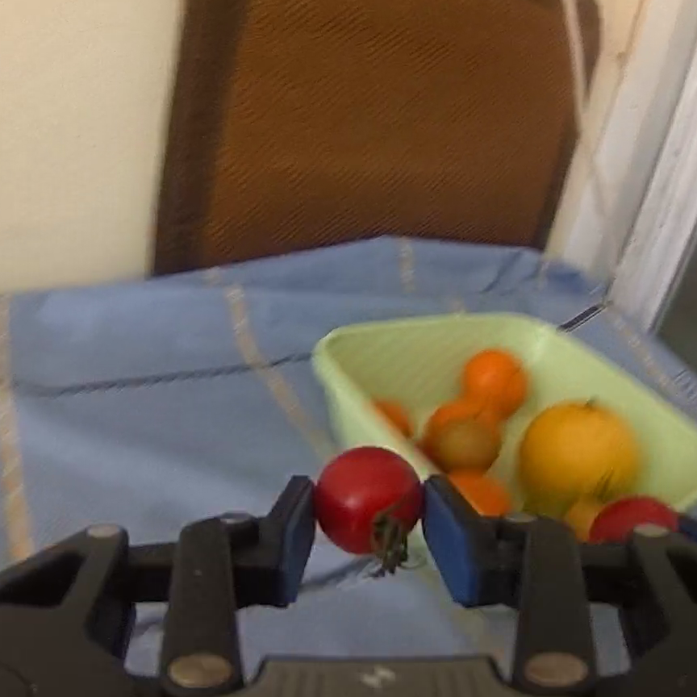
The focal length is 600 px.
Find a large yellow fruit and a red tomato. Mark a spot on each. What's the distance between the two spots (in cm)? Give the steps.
Large yellow fruit: pixel (574, 452), depth ~ 26.4 cm
Red tomato: pixel (364, 489), depth ~ 14.3 cm
Offset across the image ~ 9.5 cm
Depth offset = 26.4 - 14.3 = 12.1 cm
Straight-line distance = sqrt(offset across the image**2 + depth offset**2) = sqrt(9.5**2 + 12.1**2) = 15.4 cm
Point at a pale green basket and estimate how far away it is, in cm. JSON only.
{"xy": [409, 361], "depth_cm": 33.9}
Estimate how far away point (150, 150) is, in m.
0.36
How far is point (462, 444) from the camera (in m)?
0.26
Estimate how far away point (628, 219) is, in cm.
58.5
